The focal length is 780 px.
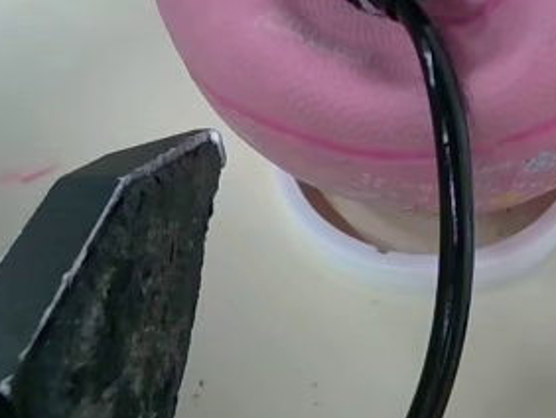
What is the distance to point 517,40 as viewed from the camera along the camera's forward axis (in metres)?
0.174

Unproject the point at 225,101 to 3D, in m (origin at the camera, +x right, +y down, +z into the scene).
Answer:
(-0.014, -0.030, 0.217)

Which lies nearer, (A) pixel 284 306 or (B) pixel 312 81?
(B) pixel 312 81

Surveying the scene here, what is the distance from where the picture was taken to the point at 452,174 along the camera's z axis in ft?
0.520

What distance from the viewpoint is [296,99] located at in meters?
0.200

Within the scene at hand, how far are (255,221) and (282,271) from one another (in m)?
0.024

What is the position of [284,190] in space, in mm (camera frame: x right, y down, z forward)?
(3, -7, 285)

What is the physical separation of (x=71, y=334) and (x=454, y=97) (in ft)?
0.373

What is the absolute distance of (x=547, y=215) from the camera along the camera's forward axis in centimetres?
24.5

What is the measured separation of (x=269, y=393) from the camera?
0.237 meters

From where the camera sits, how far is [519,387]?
0.222 m

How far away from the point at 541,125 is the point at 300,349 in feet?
0.360

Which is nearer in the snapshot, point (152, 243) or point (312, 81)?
point (152, 243)

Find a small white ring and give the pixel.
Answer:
(555,217)

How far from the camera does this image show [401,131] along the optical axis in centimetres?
18.6

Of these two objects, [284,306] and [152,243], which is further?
[284,306]

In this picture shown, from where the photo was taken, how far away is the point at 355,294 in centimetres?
25.4

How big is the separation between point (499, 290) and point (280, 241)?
76 mm
